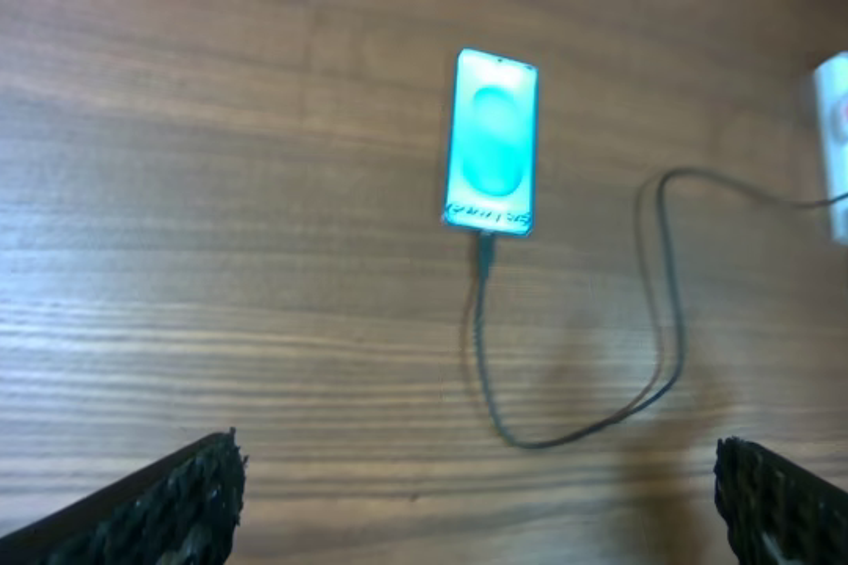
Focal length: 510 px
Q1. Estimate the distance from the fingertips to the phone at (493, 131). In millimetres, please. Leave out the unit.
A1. 339

